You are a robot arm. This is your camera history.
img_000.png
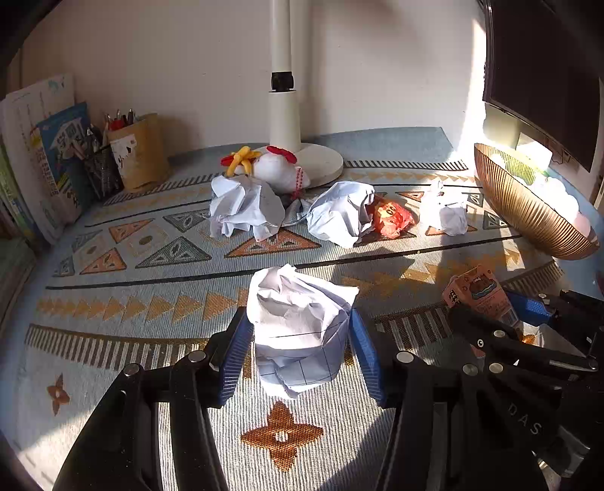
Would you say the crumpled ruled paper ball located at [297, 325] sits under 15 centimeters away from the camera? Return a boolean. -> True
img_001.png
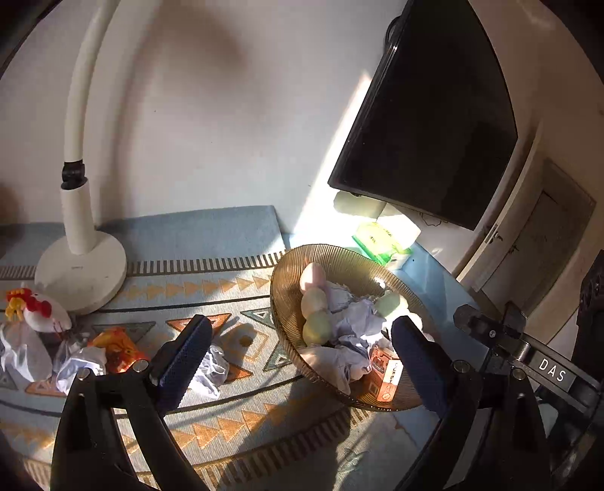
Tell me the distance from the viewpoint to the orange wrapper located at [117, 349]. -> About 15.6 centimeters.
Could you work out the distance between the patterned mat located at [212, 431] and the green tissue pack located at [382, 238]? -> About 50.7 centimeters.
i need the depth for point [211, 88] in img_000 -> About 30.2 centimeters.
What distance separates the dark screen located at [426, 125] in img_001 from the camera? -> About 32.4 centimeters.
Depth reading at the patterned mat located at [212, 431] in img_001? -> About 15.7 centimeters.
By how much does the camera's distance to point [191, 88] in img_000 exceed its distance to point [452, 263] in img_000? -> About 11.1 centimeters.
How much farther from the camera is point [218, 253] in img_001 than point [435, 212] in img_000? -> 15.6 centimeters.
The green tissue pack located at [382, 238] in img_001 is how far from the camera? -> About 53.0 centimeters.
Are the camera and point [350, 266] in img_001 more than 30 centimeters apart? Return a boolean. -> True
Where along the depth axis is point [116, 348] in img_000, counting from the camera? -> About 12.7 centimeters.
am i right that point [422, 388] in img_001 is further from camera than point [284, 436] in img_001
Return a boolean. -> False
